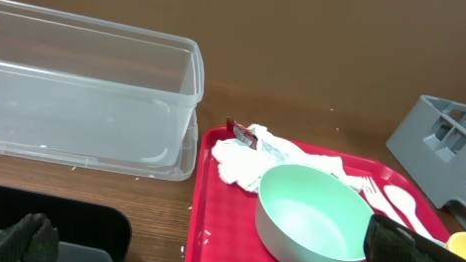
Where's the red tray at column 227, row 253 relative to you, gripper frame, all three ways? Reply in plain English. -> I can touch the red tray at column 227, row 253 with my fingertips by moving 14 mm right, 168 mm down and 136 mm forward.
